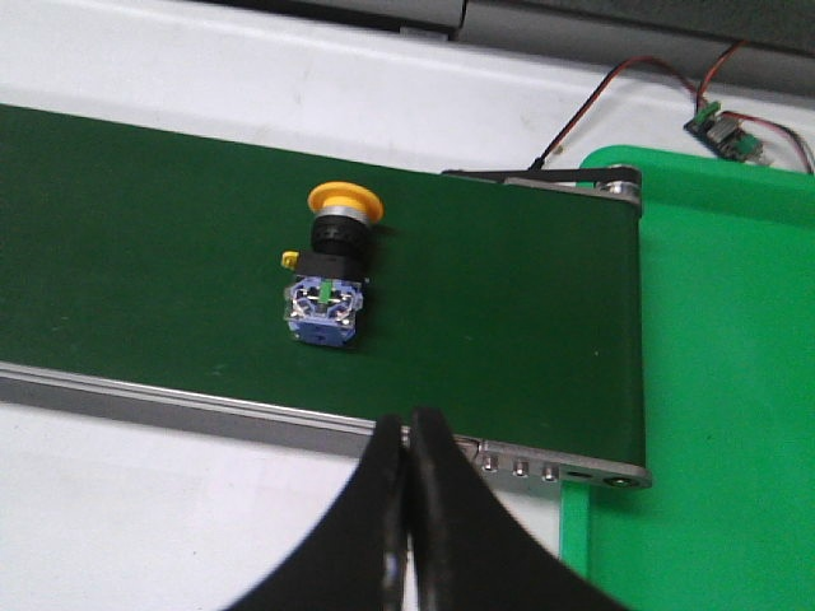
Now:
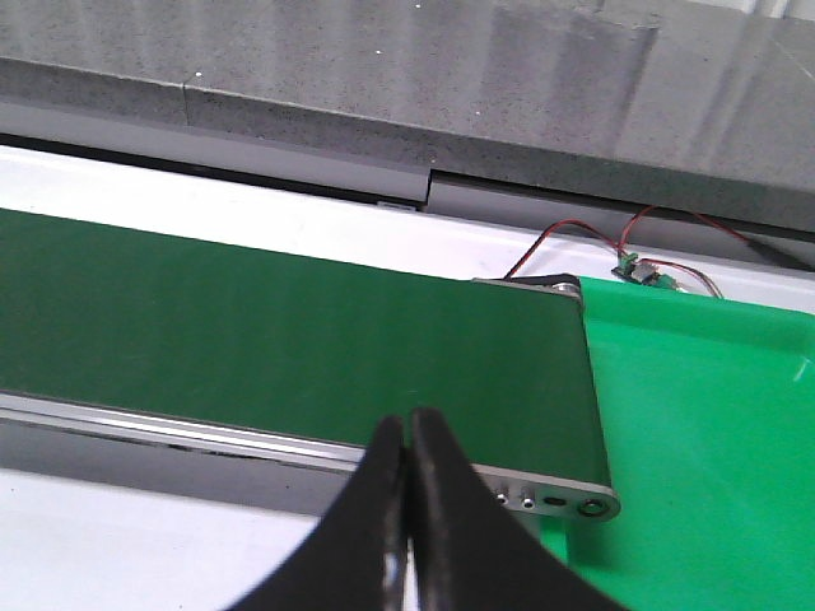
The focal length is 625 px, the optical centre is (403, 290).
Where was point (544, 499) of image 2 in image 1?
[568, 473]
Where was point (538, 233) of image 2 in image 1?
[600, 72]
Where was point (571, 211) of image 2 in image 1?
[646, 40]
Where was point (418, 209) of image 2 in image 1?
[450, 37]
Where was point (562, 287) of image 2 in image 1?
[617, 187]
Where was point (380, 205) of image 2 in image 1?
[403, 33]
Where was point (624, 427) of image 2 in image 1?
[672, 343]
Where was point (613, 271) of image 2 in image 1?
[686, 128]
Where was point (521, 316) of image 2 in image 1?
[564, 233]
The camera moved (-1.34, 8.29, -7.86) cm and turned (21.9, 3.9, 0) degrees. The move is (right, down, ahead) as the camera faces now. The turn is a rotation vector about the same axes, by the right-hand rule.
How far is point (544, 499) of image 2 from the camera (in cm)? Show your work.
In image 1: (568, 473)
Lens distortion: small
Without the rotation = (568, 473) rotated by (-21.9, -3.9, 0) degrees = (553, 775)
Parallax in y = 775 - 499 = 276 px
Pixels from centre = 775 - 290 = 485 px
Depth = (focal length · move down - pixels from centre · move ahead) / parallax = (625 · 8.29 - 485 · (-7.86)) / 276 = (5181.25 - (-3812.1)) / 276 = 8993.35 / 276 = 32.6 cm
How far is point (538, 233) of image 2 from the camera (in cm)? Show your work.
In image 1: (600, 72)
Lens distortion: small
Without the rotation = (600, 72) rotated by (-21.9, -3.9, 0) degrees = (544, 321)
Parallax in y = 321 - 233 = 88 px
Pixels from centre = 321 - 290 = 31 px
Depth = (focal length · move down - pixels from centre · move ahead) / parallax = (625 · 8.29 - 31 · (-7.86)) / 88 = (5181.25 - (-243.66)) / 88 = 5424.91 / 88 = 61.6 cm
